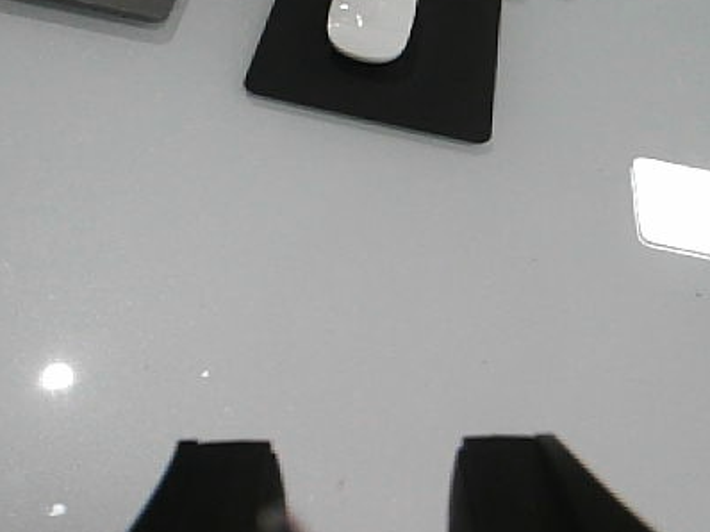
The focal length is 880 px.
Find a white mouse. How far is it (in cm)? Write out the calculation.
Pixel: (375, 0)
Edge pixels: (330, 4), (411, 25)
Span in pixels = sqrt((411 - 330)^2 + (25 - 4)^2) = 84 px
True span ≈ 5.8 cm
Depth = focal length * true span / span in pixels = 880 * 5.8 / 84 = 60.8 cm
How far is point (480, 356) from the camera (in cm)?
46.0
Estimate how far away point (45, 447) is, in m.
0.390
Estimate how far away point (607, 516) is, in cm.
9.0
